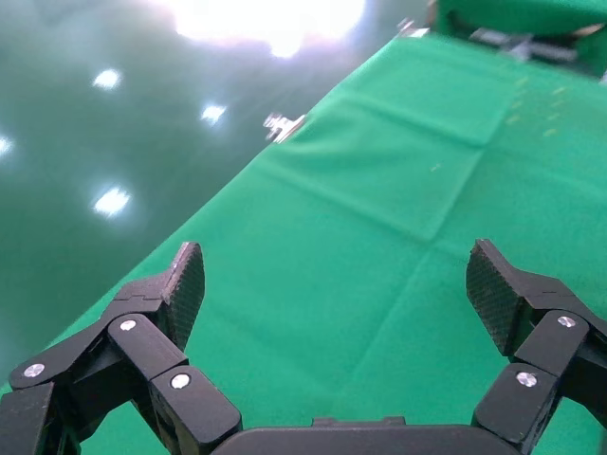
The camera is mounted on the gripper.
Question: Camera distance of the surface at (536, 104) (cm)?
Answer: 81.0

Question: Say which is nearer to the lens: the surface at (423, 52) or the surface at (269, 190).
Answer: surface at (269, 190)

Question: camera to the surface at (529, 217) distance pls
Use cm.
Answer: 63.2

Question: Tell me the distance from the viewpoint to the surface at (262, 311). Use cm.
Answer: 52.6

